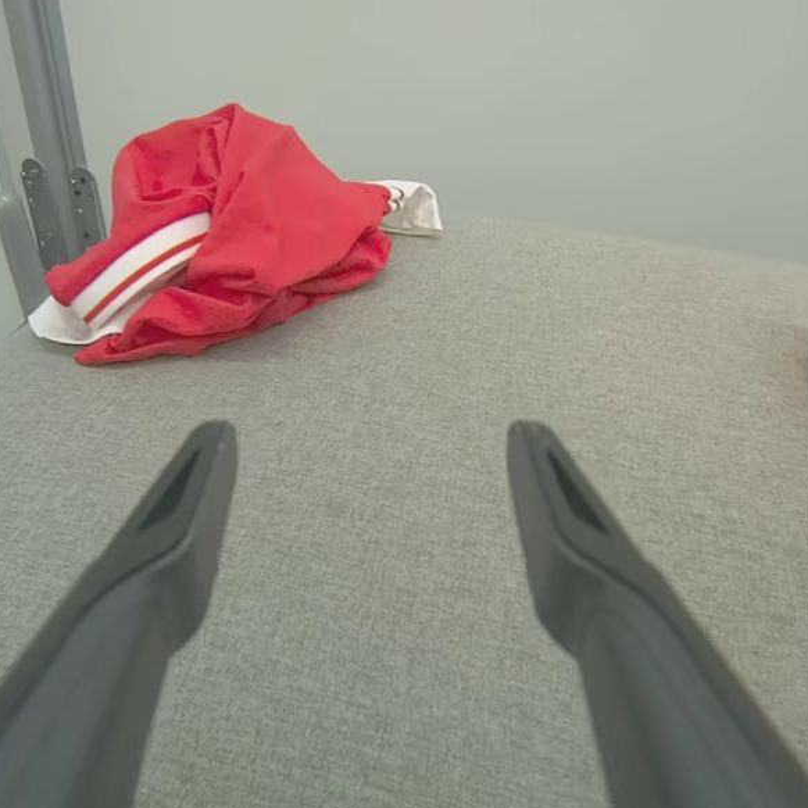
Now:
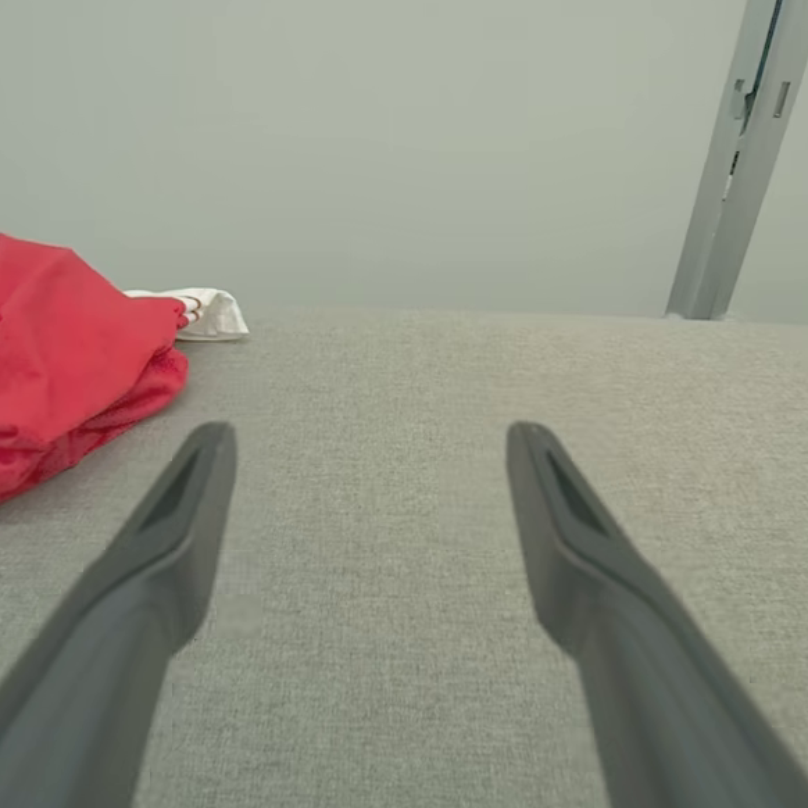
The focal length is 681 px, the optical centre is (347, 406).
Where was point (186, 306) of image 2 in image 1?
[391, 194]
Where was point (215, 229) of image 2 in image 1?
[401, 138]
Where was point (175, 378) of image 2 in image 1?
[378, 258]
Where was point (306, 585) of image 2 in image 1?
[496, 451]
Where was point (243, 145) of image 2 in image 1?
[443, 53]
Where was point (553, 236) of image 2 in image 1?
[755, 183]
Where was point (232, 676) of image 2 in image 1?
[427, 512]
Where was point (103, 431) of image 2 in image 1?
[310, 296]
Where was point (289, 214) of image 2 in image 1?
[477, 130]
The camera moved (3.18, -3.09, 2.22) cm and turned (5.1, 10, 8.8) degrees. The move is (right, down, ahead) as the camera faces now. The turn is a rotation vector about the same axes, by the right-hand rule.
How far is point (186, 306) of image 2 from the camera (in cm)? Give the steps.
Same point in image 1: (391, 194)
Lens distortion: small
Without the rotation = (391, 194) rotated by (-5.1, -10, -8.8) degrees = (245, 262)
Parallax in x = 245 - 186 = 59 px
Pixels from centre = 245 - 347 = -102 px
Depth = (focal length · move right - pixels from centre · move ahead) / parallax = (681 · 3.18 - (-102) · 2.22) / 59 = (2165.58 - (-226.44)) / 59 = 2392.02 / 59 = 40.5 cm
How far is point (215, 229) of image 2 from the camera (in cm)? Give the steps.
Same point in image 1: (401, 138)
Lens distortion: small
Without the rotation = (401, 138) rotated by (-5.1, -10, -8.8) degrees = (246, 208)
Parallax in x = 246 - 215 = 31 px
Pixels from centre = 246 - 347 = -101 px
Depth = (focal length · move right - pixels from centre · move ahead) / parallax = (681 · 3.18 - (-101) · 2.22) / 31 = (2165.58 - (-224.22)) / 31 = 2389.8 / 31 = 77.1 cm
